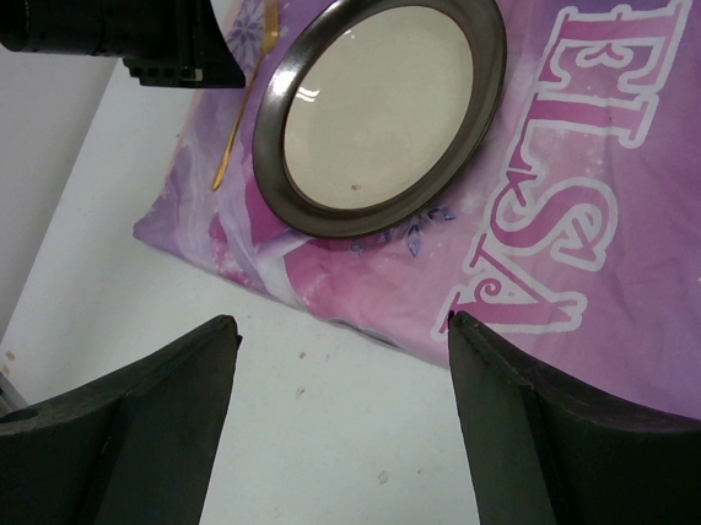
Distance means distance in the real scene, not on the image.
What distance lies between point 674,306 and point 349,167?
0.238 m

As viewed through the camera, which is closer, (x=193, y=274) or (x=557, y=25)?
(x=557, y=25)

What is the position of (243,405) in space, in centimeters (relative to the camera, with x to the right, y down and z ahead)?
(-8.6, 11.6, 39.3)

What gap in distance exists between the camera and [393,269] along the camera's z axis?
1.078ft

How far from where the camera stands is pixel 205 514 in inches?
15.25

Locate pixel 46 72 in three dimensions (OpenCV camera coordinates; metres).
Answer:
(-0.422, -0.263, 0.670)

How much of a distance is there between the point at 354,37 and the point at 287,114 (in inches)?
3.37

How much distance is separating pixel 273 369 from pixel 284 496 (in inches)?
3.62

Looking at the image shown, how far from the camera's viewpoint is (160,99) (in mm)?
603

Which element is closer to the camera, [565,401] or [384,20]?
[565,401]

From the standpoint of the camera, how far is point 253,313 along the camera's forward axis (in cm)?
41.4

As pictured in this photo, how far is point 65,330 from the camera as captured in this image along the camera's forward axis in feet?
1.945

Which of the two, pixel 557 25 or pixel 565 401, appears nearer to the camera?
pixel 565 401

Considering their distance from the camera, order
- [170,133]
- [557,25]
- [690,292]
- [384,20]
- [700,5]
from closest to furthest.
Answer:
[690,292]
[700,5]
[557,25]
[384,20]
[170,133]

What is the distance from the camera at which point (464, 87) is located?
33.5 centimetres

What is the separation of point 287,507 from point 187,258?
0.788 feet

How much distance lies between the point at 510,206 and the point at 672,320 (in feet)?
0.355

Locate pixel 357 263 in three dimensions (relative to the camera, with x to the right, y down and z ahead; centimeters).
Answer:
(0.5, 0.0, 34.6)

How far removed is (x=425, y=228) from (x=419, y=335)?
75mm

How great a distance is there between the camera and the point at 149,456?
0.290ft

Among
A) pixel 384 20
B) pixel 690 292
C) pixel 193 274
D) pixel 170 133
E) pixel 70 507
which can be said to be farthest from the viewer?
pixel 170 133

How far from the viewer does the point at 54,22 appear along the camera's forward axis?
12.12 inches

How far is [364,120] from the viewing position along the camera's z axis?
0.384 meters
